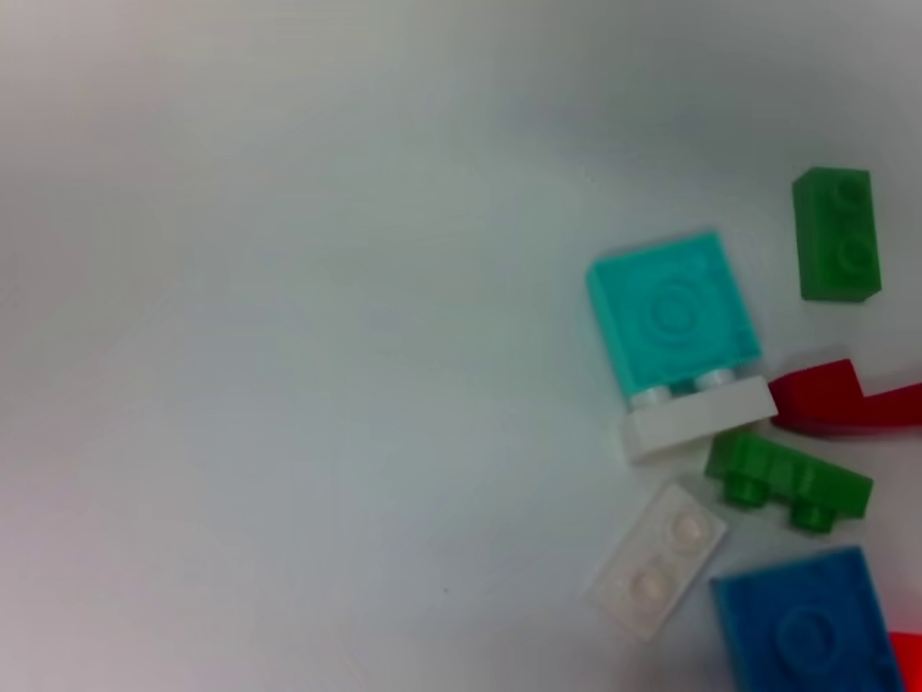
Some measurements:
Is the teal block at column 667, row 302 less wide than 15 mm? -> No.
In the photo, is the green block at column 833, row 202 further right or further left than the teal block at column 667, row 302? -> Right.
